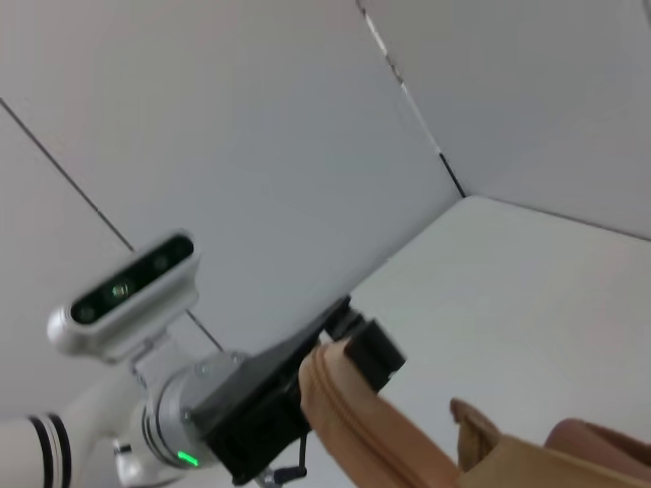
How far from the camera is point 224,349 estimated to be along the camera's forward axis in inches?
33.05

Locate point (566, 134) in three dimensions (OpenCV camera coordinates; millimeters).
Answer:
(232, -110, 618)

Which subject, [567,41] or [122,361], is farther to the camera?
[567,41]

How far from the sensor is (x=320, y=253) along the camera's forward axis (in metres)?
0.857

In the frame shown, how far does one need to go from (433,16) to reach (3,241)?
1.785 ft

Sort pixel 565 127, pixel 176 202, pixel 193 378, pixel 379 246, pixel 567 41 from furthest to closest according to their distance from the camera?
pixel 379 246, pixel 176 202, pixel 565 127, pixel 567 41, pixel 193 378

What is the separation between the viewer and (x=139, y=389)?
0.388 meters

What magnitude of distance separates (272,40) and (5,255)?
1.316ft

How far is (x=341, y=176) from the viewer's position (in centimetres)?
83.9

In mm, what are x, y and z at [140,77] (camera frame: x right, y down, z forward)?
(-221, -192, 713)

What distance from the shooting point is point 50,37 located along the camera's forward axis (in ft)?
2.193

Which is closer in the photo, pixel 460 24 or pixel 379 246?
pixel 460 24

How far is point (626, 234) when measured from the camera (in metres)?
0.635

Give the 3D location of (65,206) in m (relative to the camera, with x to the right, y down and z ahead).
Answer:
(-0.310, -0.044, 0.719)

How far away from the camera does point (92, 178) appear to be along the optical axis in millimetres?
722

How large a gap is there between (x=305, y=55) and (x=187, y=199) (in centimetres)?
23.5

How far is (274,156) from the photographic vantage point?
797 millimetres

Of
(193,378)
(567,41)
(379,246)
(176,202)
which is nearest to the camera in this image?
(193,378)

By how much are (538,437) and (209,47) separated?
0.550 m

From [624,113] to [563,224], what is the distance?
19.2 centimetres

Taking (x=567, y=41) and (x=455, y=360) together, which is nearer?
(x=567, y=41)

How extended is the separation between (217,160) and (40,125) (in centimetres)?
19.9

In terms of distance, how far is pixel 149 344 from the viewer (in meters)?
0.359
